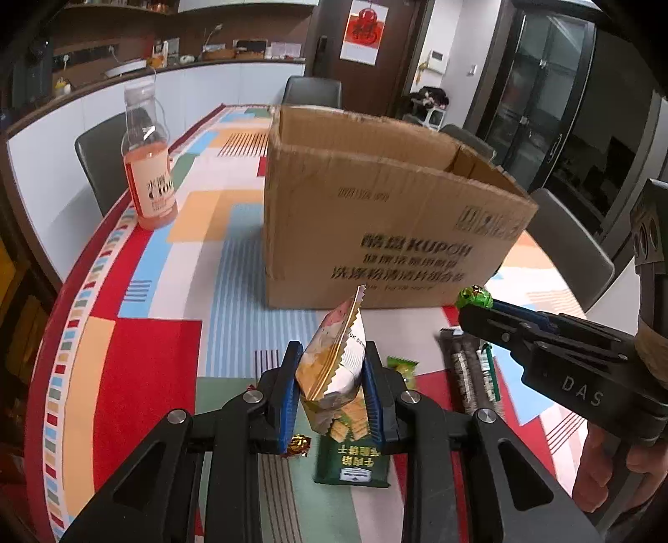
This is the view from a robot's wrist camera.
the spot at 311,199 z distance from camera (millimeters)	148
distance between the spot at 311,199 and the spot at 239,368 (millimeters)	141
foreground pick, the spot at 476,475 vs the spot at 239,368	spot at 476,475
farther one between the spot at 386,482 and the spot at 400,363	spot at 400,363
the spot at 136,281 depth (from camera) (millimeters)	221
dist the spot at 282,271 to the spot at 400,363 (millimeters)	124
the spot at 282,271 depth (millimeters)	192
